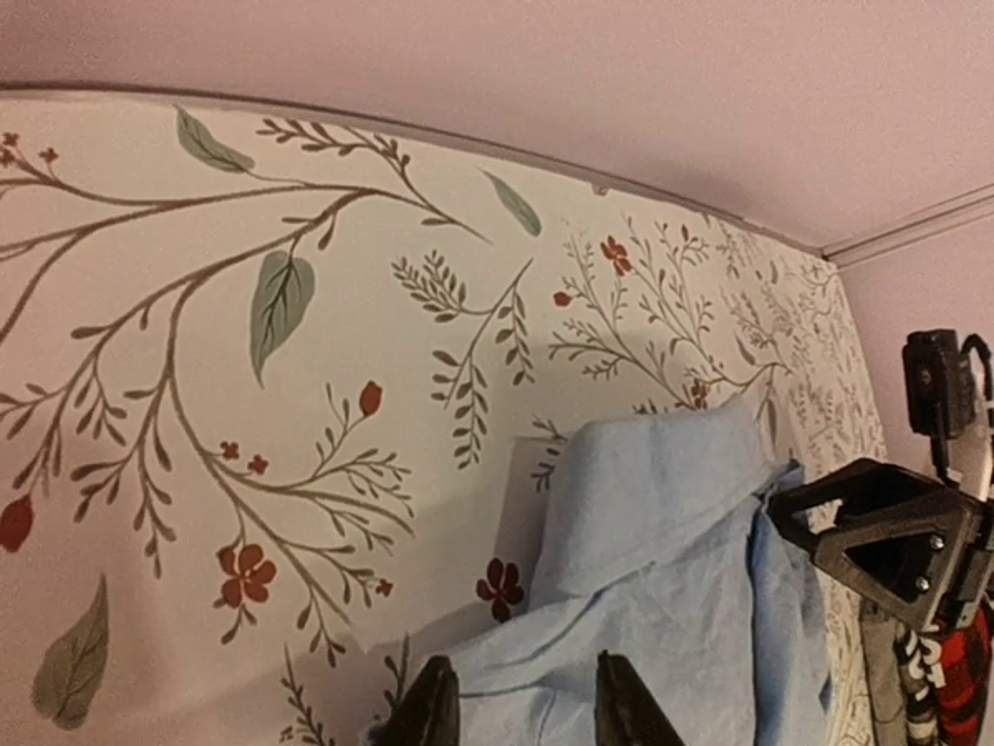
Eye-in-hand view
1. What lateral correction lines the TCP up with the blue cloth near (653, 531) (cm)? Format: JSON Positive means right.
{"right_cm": 3.8}
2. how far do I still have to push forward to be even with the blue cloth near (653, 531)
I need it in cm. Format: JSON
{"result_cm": 6.8}
